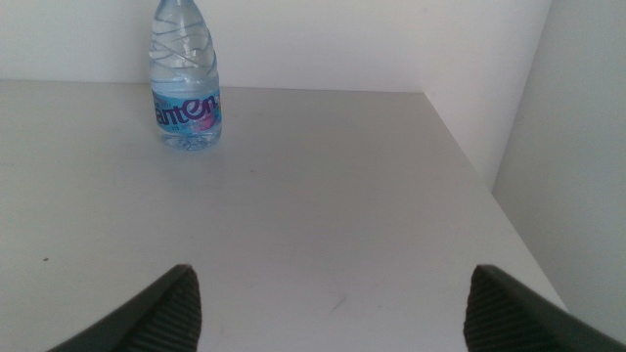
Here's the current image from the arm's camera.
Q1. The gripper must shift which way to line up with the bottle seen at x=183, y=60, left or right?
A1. left

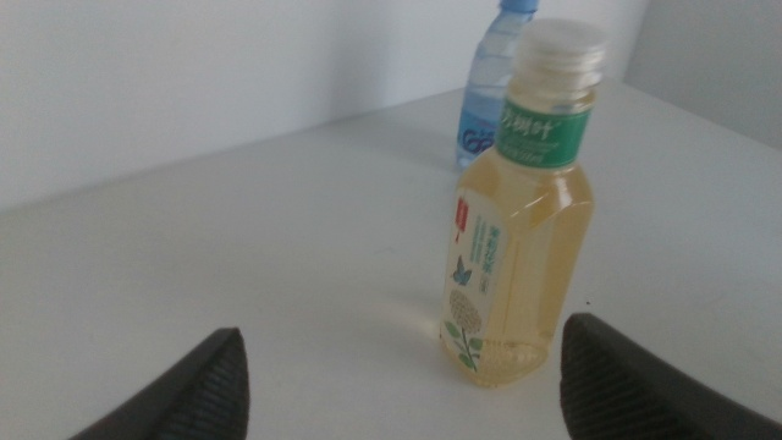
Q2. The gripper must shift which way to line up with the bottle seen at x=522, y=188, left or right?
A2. right

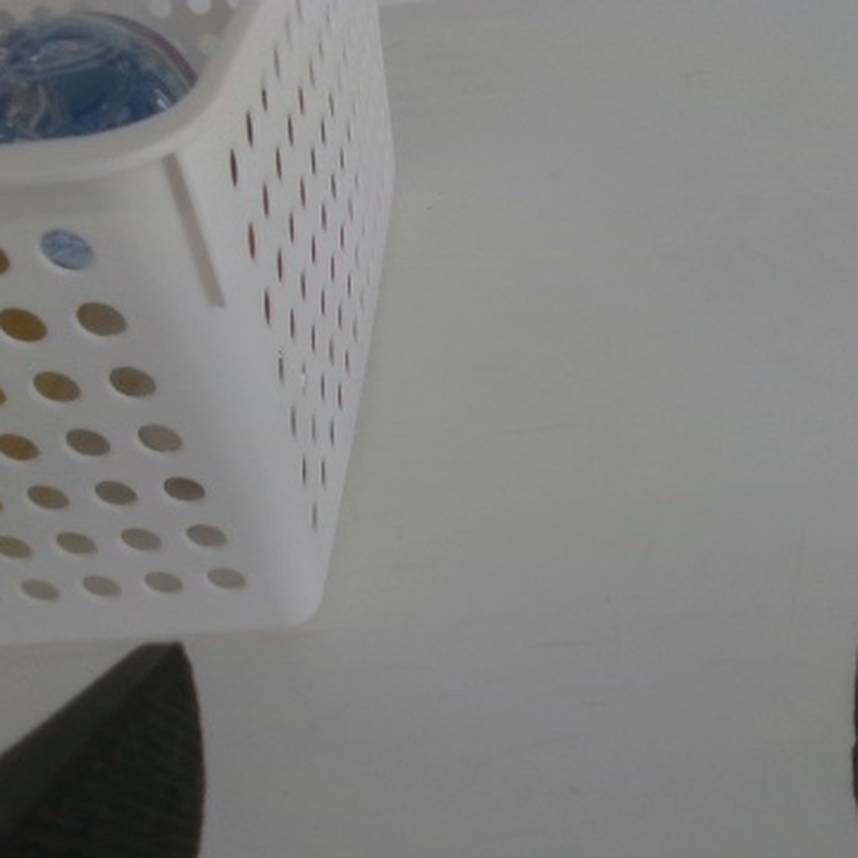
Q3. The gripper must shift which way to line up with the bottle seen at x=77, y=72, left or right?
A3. left

